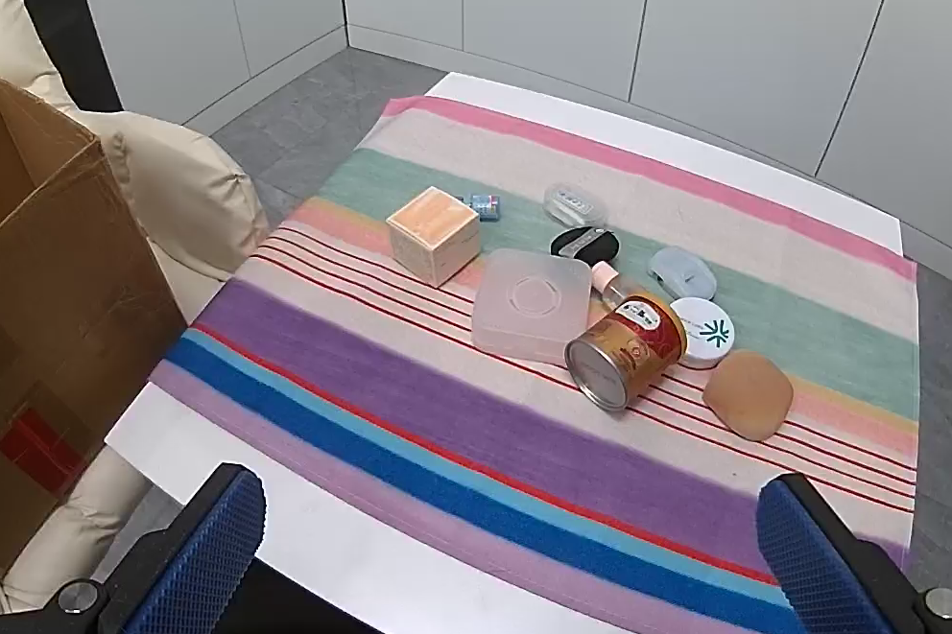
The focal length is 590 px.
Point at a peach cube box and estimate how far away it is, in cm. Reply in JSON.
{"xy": [433, 235], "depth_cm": 42.1}
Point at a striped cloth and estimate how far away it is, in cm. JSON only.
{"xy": [464, 427], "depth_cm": 37.4}
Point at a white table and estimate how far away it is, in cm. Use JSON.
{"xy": [407, 562], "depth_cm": 31.6}
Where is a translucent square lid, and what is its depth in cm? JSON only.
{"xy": [532, 305], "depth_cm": 40.9}
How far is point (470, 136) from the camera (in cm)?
57.2
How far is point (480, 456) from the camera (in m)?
0.36
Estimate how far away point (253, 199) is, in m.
0.48
